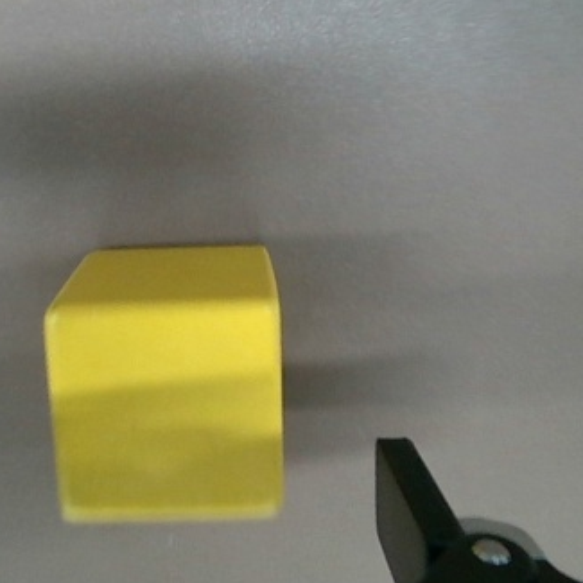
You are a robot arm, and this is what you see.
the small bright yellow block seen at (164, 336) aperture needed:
4.9 cm
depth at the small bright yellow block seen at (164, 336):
14.6 cm
